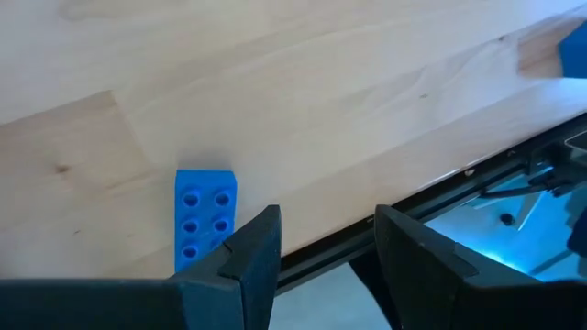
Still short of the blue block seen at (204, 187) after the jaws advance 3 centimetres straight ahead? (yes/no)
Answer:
Yes
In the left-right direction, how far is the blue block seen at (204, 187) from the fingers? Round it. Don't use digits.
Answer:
Six centimetres left
